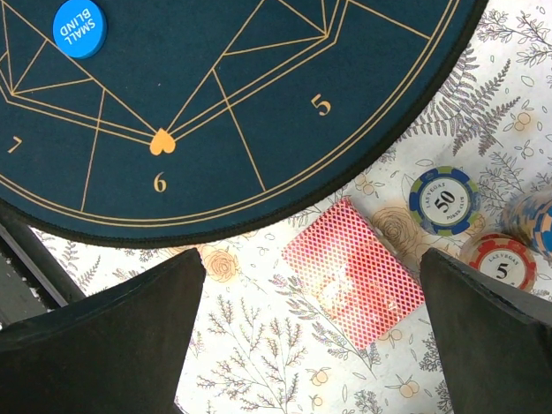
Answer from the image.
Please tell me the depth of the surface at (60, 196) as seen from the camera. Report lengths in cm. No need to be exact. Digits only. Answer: 36
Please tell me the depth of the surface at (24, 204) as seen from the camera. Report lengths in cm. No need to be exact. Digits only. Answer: 37
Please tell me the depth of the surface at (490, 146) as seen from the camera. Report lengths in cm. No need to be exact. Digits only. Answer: 26
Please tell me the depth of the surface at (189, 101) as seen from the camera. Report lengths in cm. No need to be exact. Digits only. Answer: 32
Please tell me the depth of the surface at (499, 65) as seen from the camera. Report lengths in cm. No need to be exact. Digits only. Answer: 26
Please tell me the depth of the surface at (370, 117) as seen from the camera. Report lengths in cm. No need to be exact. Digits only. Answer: 28
